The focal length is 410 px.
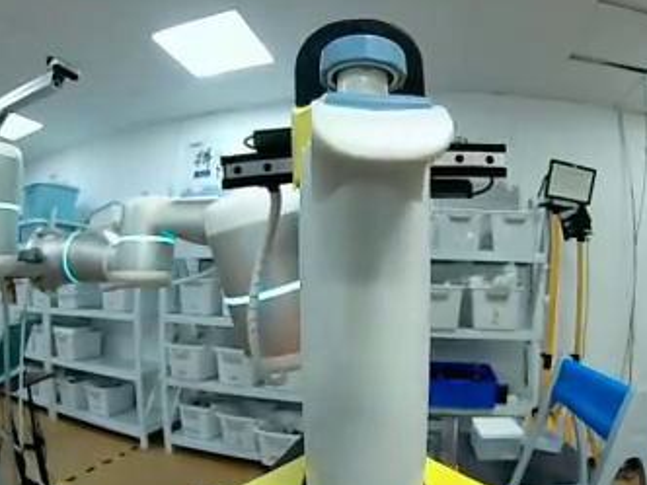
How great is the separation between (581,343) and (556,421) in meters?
0.53

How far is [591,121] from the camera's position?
250.4cm

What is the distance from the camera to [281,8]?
2.03m

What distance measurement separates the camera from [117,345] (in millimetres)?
3219

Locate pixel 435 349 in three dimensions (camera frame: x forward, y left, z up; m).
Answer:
(2.580, -0.739, -0.699)

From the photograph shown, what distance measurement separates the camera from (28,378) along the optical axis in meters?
1.34

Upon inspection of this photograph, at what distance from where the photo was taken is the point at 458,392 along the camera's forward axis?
1951 mm

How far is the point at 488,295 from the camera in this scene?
1989mm

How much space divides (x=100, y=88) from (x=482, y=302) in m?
3.11

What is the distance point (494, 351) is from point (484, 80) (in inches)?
73.82

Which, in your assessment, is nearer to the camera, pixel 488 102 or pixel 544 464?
pixel 544 464

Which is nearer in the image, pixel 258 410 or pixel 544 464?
pixel 544 464

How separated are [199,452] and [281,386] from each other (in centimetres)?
86.0

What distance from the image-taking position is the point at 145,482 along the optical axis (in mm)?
1952

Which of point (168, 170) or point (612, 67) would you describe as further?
point (168, 170)

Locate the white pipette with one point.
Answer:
[363,363]

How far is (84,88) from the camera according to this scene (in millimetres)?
2697

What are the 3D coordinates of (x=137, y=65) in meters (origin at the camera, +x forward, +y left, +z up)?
(2.511, 1.319, 1.290)
